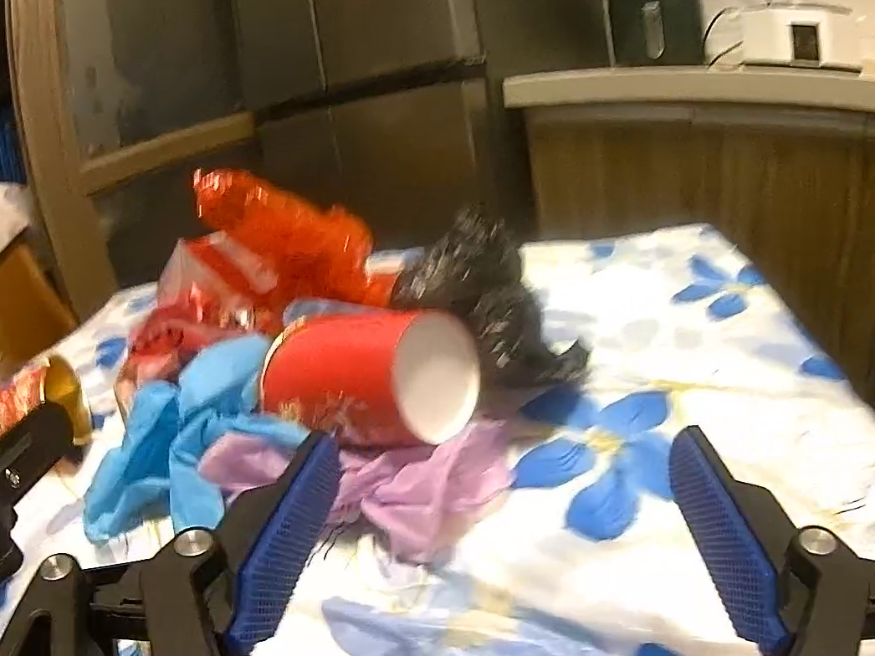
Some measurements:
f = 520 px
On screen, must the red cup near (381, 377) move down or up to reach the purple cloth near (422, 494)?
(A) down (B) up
A
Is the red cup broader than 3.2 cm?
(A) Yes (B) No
A
